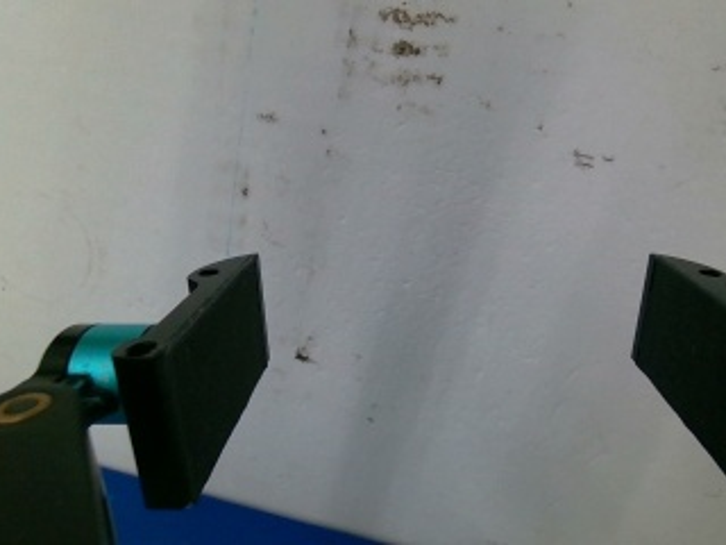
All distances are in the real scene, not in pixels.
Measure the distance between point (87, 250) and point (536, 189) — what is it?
0.20m

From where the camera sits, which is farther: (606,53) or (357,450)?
(357,450)

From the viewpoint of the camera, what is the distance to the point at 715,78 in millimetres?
171

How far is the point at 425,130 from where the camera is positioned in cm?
19.3

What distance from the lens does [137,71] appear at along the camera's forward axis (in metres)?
0.21

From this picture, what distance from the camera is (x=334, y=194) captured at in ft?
0.68

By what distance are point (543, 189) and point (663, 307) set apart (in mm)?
107

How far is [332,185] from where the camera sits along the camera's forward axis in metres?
0.20

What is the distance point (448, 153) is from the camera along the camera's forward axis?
0.637 feet

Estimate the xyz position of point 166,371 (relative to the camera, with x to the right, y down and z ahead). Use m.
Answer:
(-0.027, 0.014, 0.071)

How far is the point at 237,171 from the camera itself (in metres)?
0.21

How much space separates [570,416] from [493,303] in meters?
0.06

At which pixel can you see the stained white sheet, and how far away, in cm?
(450, 171), 19.6 cm

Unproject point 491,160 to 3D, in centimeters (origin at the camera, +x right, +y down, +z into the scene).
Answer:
(5.1, -4.5, 19.2)

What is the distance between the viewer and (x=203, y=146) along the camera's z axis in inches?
8.28

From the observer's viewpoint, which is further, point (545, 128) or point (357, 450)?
point (357, 450)

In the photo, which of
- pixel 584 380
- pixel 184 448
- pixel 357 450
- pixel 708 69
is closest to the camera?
pixel 184 448

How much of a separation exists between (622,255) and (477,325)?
6.6 centimetres
